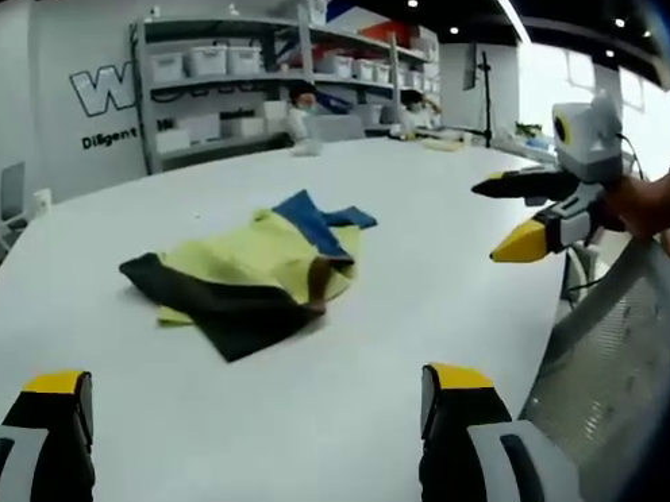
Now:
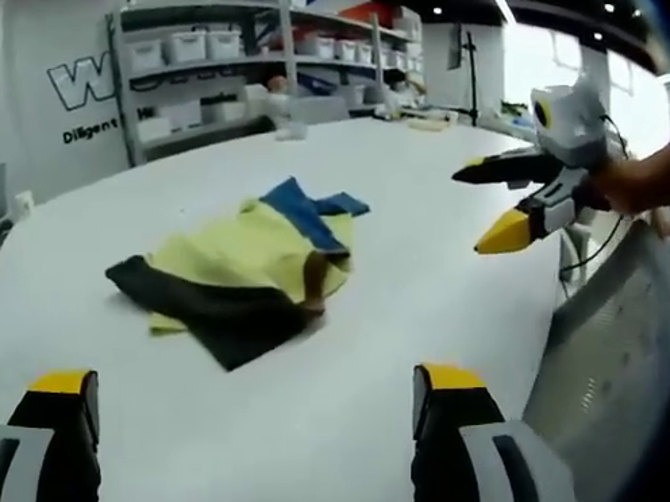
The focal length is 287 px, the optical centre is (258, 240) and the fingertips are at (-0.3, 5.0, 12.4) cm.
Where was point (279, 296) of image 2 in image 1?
[284, 297]
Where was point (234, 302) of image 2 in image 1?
[241, 301]
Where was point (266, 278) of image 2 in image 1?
[273, 280]
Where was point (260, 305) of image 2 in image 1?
[266, 304]
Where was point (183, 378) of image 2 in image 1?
[186, 368]
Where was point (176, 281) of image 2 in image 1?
[187, 279]
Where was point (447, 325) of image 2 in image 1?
[451, 332]
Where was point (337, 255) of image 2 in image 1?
[340, 262]
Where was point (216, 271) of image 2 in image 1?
[226, 271]
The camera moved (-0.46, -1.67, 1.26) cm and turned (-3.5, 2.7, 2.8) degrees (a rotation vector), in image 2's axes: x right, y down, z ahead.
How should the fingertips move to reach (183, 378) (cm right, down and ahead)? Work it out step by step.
Same point in image 1: (186, 368)
Lens distortion: too large to triangulate
Depth by eye ≈ 22.3 cm
Right of the camera ≈ -6.5 cm
Down from the camera ≈ 12.0 cm
From the fingertips = (right, down, depth) - fingertips = (-6.5, 12.0, 22.3) - (-0.3, 5.0, 12.4) = (-6.2, 7.0, 9.9) cm
Is that point where the fingertips would close? no
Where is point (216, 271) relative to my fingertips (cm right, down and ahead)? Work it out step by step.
Same point in image 1: (226, 271)
Lens distortion: small
Corrected for the turn = (226, 271) rotated by (3.5, -2.7, -2.8) degrees = (214, 255)
Disparity in y = 255 - 271 = -16 px
Pixels from centre = 255 - 240 = 15 px
Depth = (focal length × move down - pixels from centre × move ahead) / disparity = (287 × (-1.67) - 15 × 1.26) / (-16) = (-479.29 - 18.9) / (-16) = -498.19 / (-16) = 31.1 cm
Right of the camera = (x - centre x) × depth / focal length = (216 - 258) × 31.1 / 287 = -4.6 cm
Down from the camera = (y - centre y) × depth / focal length = (271 - 240) × 31.1 / 287 = 3.4 cm
From the fingertips = (right, down, depth) - fingertips = (-4.6, 3.4, 31.1) - (-0.3, 5.0, 12.4) = (-4.3, -1.6, 18.7) cm
Is that point where the fingertips would close? no
